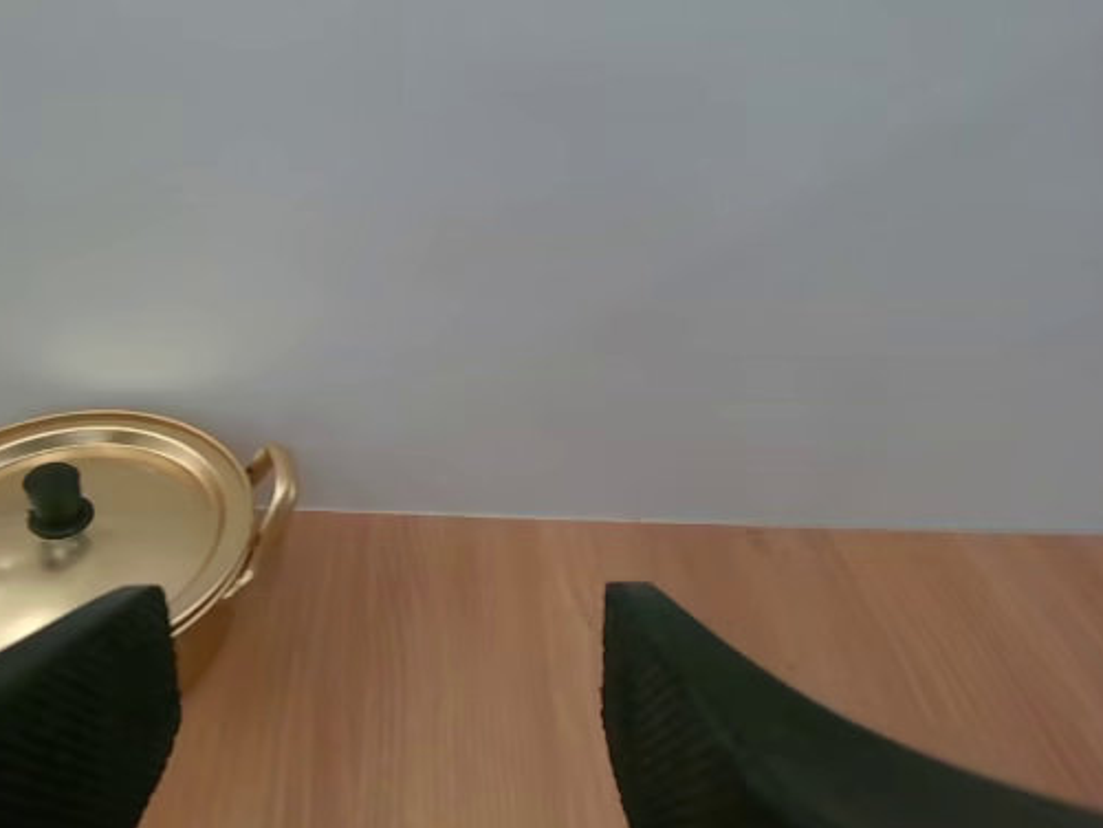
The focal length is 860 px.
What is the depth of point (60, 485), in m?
0.38
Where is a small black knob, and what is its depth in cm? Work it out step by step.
Position in the image: (60, 514)
Edge pixels: (52, 463), (64, 537)
Apparent span = √((64 − 52)² + (537 − 463)²) = 75 px
Physical span ≈ 3.4 cm
Depth = focal length × physical span / apparent span = 860 × 3.4 / 75 = 39.0 cm
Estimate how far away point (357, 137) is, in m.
0.38
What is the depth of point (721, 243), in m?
0.42
